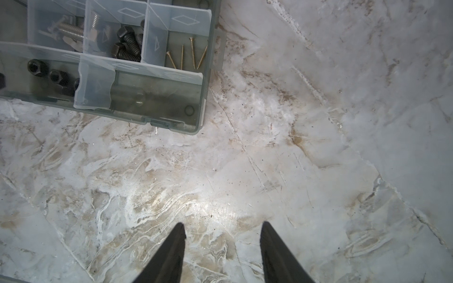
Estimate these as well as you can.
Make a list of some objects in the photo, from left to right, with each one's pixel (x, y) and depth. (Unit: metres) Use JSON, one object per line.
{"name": "black hex nut", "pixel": [38, 68], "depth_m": 0.240}
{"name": "black hex nut", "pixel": [61, 78], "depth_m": 0.242}
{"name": "silver metal bolt", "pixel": [74, 32], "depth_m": 0.205}
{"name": "silver metal bolt", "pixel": [96, 17], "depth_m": 0.195}
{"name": "black bolt", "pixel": [119, 51], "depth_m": 0.222}
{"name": "black bolt", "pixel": [126, 34], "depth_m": 0.220}
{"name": "black bolt", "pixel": [139, 37], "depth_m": 0.222}
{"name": "clear plastic organizer box", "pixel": [182, 43], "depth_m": 0.232}

